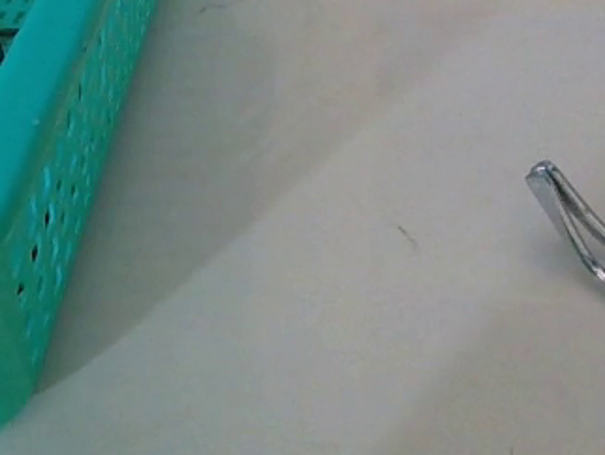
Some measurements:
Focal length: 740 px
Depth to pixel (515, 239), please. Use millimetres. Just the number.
227
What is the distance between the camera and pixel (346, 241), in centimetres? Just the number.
23
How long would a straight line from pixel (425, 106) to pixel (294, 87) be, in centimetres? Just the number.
5
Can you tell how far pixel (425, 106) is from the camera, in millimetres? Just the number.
264
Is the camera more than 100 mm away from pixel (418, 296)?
Yes.
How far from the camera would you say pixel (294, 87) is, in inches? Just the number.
11
